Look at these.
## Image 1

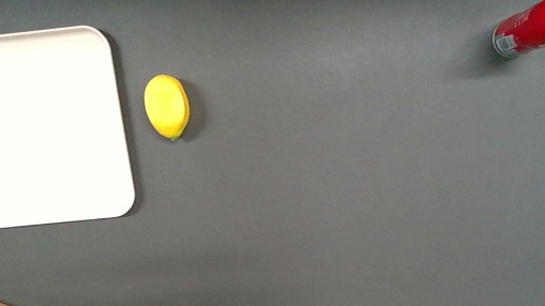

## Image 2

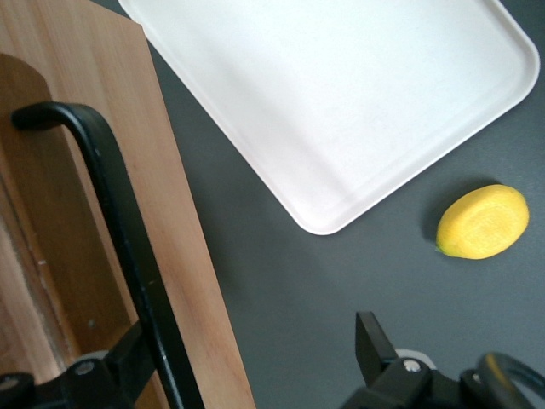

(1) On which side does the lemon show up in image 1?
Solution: Left
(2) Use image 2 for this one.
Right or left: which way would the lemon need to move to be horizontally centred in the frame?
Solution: Left
